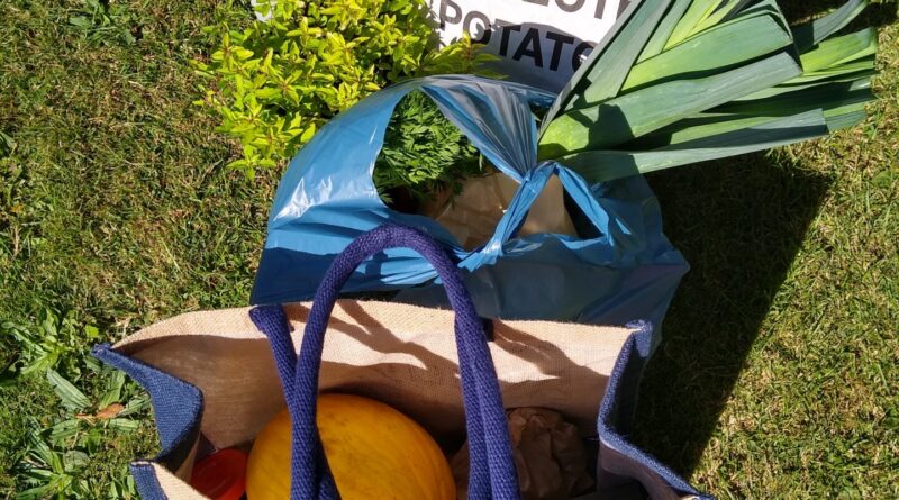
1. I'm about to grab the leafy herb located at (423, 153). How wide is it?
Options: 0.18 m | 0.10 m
0.10 m
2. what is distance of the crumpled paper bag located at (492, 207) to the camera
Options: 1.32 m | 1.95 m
1.32 m
